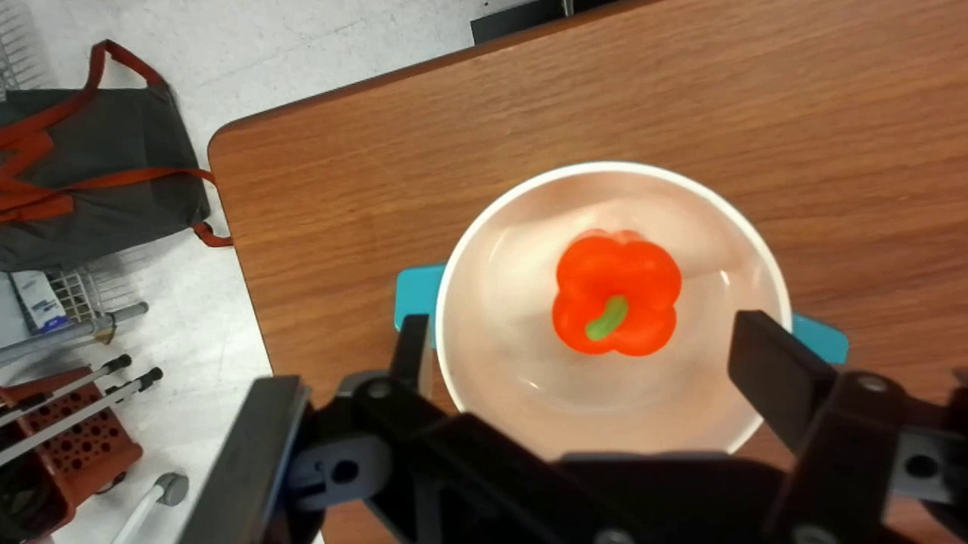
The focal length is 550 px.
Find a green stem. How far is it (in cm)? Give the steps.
Position in the image: (607, 319)
Edges: (590, 339), (625, 299)
Apparent span = sqrt((625 - 590)^2 + (339 - 299)^2) = 53 px
Physical span: about 2.0 cm
Depth = focal length * physical span / apparent span = 550 * 2.0 / 53 = 20.8 cm
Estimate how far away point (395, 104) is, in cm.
26.8
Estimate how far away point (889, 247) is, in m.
0.24
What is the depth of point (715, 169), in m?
0.25
